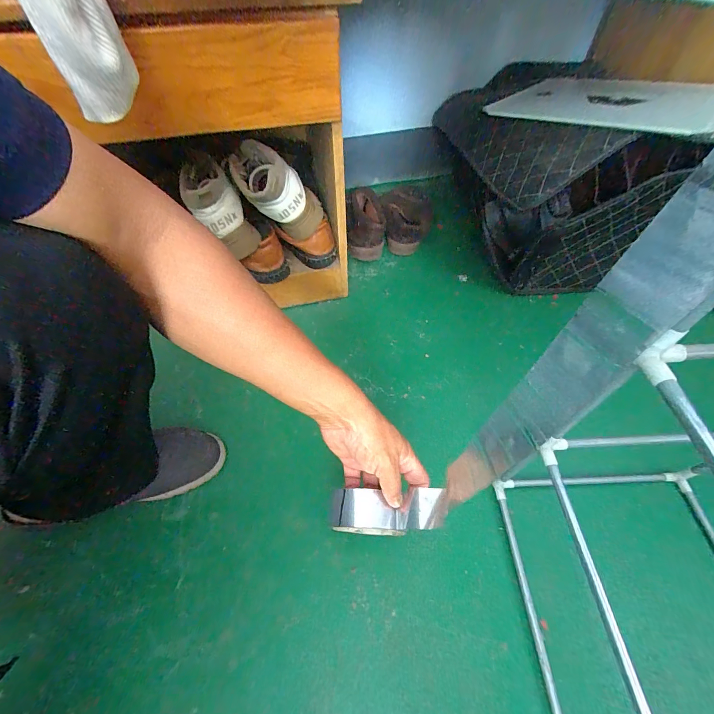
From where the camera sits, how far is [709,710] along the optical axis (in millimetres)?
385

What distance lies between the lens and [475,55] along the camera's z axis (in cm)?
67.2

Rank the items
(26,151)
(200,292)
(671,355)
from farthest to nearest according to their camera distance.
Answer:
1. (200,292)
2. (671,355)
3. (26,151)

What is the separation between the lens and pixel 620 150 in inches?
20.47

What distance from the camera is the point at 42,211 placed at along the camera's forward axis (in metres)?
0.184

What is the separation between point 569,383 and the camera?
0.716 feet

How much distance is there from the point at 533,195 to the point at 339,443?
0.544 meters

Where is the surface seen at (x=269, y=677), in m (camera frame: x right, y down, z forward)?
(-0.100, 0.368, 0.392)

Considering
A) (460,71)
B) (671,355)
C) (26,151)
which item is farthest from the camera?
(460,71)

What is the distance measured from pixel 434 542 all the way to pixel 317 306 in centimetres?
50.3

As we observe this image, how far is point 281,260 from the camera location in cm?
63.5

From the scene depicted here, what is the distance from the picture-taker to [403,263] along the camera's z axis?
0.827 metres

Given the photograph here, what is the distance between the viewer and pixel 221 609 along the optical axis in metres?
0.424

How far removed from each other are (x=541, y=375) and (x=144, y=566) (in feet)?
1.749

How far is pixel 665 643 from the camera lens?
1.406 feet

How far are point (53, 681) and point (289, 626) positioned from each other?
27.7 centimetres

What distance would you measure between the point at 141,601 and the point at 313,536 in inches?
8.93

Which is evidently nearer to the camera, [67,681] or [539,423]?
[539,423]

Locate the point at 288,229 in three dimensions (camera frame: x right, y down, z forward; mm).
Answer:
(-127, -236, 632)

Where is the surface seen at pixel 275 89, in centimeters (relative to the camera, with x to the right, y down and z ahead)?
(-10.2, -33.5, 42.8)

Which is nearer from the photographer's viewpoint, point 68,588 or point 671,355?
point 671,355

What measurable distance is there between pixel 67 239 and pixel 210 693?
487 mm

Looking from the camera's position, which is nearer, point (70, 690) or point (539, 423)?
point (539, 423)
